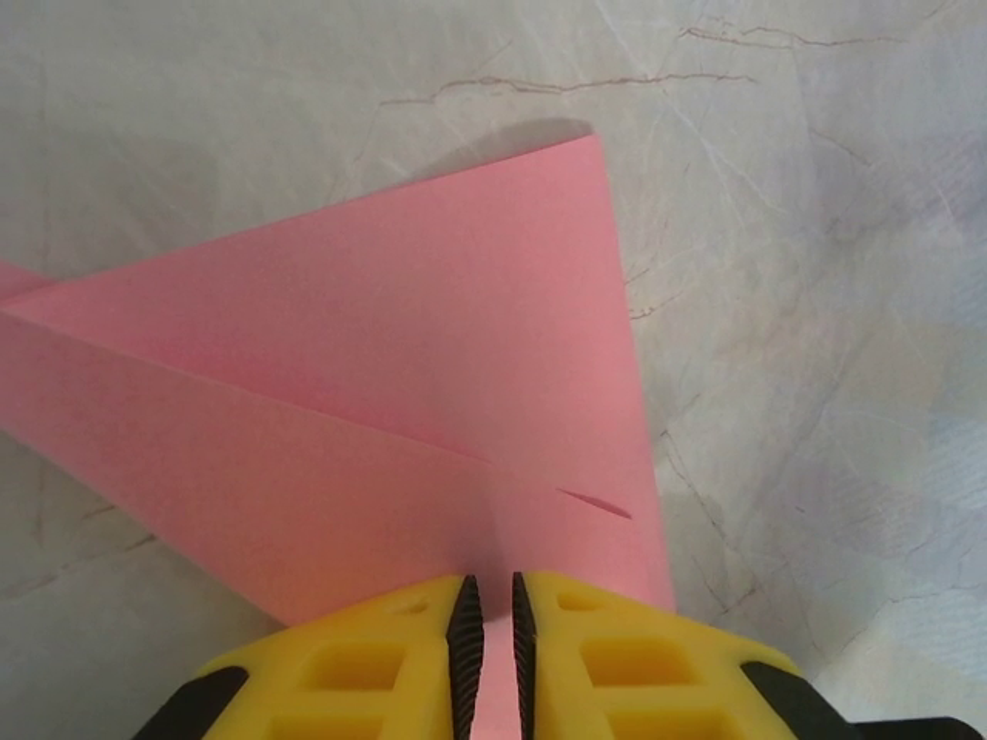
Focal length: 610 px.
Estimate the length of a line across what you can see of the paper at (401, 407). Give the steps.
Actual size ≈ 8.1 cm
Opposite edges: (57, 463), (635, 370)
Size in the image = sqrt((635 - 57)^2 + (463 - 370)^2) = 585 px
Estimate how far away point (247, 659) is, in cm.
6.4
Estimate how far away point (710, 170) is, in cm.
10.5
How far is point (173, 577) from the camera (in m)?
0.068
